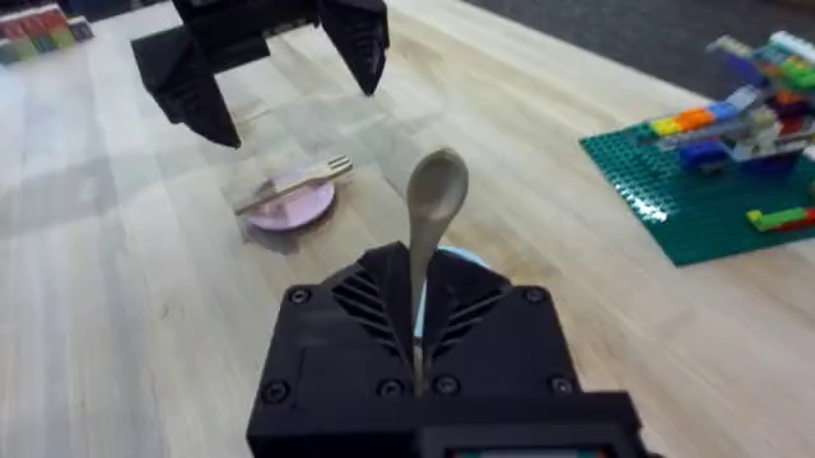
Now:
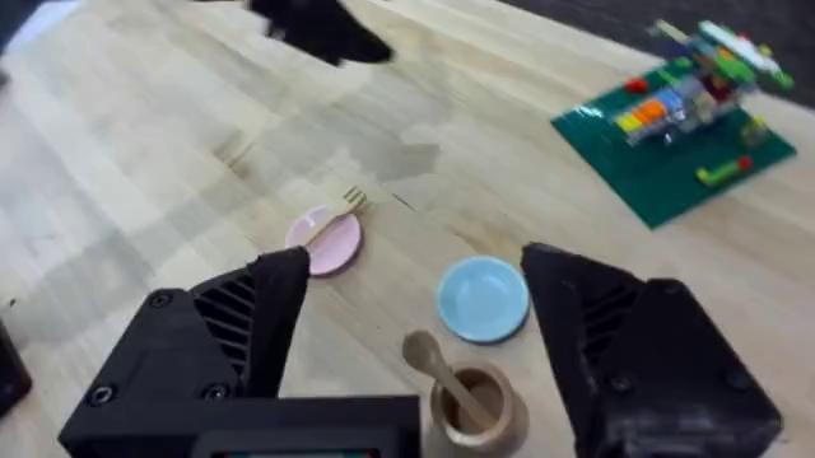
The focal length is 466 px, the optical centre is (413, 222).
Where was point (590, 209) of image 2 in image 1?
[603, 230]
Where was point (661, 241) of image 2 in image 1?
[687, 283]
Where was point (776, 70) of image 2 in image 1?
out of view
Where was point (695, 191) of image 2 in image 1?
[743, 235]
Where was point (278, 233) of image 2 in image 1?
[248, 188]
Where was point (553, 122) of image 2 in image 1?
[582, 141]
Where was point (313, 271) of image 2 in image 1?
[264, 227]
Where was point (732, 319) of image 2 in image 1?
[772, 395]
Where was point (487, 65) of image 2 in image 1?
[525, 83]
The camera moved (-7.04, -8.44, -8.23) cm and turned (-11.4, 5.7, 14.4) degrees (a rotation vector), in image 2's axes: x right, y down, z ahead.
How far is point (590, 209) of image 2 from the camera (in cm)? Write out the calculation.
Match in image 1: (603, 230)
Lens distortion: small
Corrected for the turn = (603, 230) rotated by (11.4, -5.7, -14.4) degrees = (540, 97)
Disparity in y = 97 - 209 = -112 px
Pixels from centre = 97 - 222 = -125 px
Depth = (focal length * move down - pixels from centre * move ahead) / disparity = (466 * (-8.44) - (-125) * (-8.23)) / (-112) = (-3933.04 - 1028.75) / (-112) = -4961.79 / (-112) = 44.3 cm
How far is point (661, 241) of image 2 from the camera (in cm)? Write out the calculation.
Match in image 1: (687, 283)
Lens distortion: small
Corrected for the turn = (687, 283) rotated by (11.4, -5.7, -14.4) degrees = (625, 129)
Disparity in y = 129 - 241 = -112 px
Pixels from centre = 129 - 222 = -93 px
Depth = (focal length * move down - pixels from centre * move ahead) / disparity = (466 * (-8.44) - (-93) * (-8.23)) / (-112) = (-3933.04 - 765.39) / (-112) = -4698.43 / (-112) = 42.0 cm
